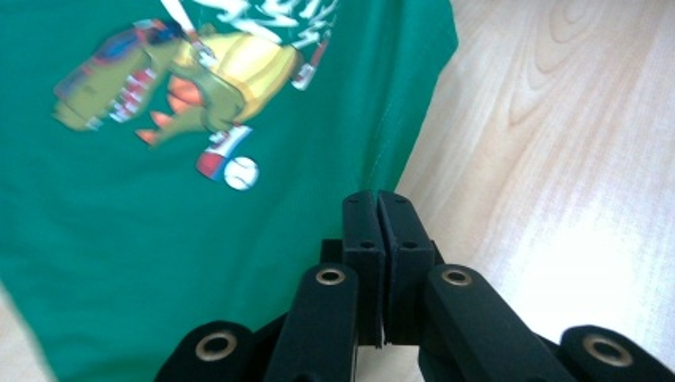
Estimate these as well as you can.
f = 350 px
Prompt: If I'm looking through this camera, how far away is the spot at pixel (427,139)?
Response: 18.4 cm

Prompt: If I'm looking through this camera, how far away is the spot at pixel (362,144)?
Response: 17.7 cm

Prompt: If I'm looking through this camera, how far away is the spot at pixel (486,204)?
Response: 16.2 cm

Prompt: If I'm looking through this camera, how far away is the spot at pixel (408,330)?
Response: 7.7 cm

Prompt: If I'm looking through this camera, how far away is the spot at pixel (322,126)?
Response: 19.1 cm

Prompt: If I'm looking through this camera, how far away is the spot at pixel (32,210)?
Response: 18.9 cm

